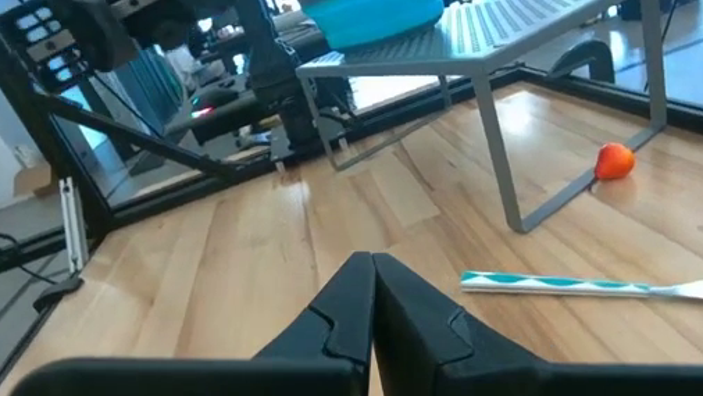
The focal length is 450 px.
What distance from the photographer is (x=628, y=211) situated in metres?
0.371

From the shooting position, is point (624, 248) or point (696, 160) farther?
point (696, 160)

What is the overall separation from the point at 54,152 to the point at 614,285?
0.735 m

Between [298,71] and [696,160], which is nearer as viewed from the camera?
[696,160]

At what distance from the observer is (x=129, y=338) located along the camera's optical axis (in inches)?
17.11

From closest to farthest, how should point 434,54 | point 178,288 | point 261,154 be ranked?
point 434,54, point 178,288, point 261,154

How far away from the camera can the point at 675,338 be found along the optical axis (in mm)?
261

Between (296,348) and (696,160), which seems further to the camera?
(696,160)

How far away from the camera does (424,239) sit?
42.8cm

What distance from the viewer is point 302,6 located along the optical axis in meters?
0.486

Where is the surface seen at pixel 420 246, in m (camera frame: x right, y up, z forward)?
(0.063, -0.045, 0.418)

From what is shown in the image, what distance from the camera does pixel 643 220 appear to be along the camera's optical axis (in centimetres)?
35.8

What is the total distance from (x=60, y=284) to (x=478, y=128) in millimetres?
603

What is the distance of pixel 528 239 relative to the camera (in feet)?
1.248

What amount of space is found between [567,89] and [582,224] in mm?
326

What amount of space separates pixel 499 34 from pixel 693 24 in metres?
3.940

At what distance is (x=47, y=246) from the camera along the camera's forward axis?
0.728 meters

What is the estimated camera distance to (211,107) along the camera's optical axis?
107.9 centimetres

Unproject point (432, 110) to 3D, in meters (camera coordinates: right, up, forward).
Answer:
(0.134, 0.145, 0.749)

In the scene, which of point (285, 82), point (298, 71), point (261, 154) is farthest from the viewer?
point (261, 154)

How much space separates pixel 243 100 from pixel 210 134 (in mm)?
115

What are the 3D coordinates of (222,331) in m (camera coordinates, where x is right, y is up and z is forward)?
(-0.114, -0.118, 0.397)

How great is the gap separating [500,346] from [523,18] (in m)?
0.400
